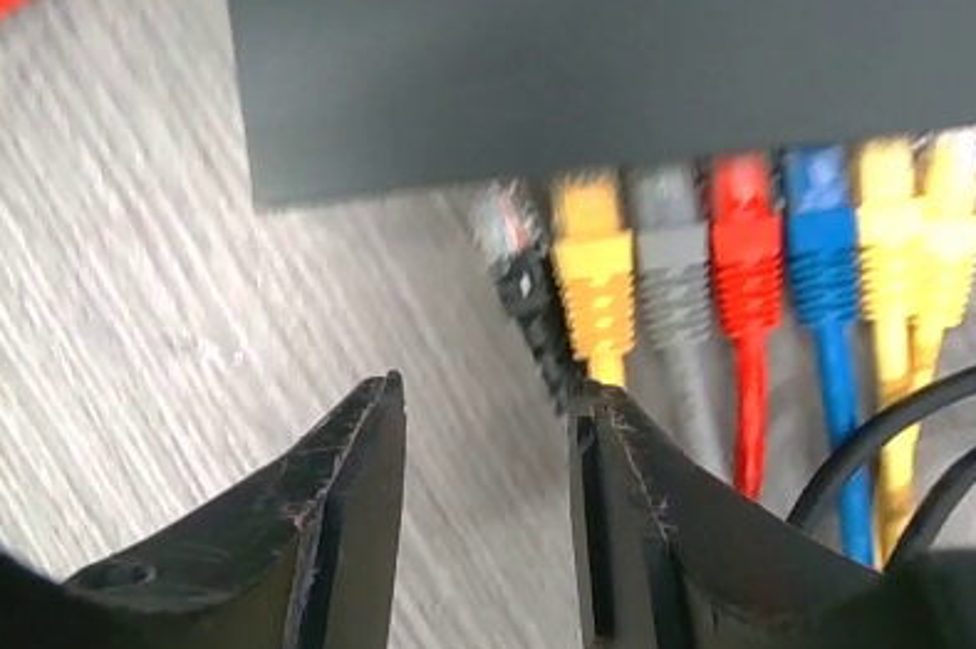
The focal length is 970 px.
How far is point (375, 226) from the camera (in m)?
0.196
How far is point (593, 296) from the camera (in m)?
0.181
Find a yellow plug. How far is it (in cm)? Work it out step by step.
Position in the image: (590, 231)
Opposite edges: (561, 280), (633, 278)
Size in the image = sqrt((633 - 561)^2 + (280 - 278)^2) = 72 px
Real size ≈ 1.3 cm
Depth = focal length * real size / size in the image = 970 * 1.3 / 72 = 17.5 cm
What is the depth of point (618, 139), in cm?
16.6
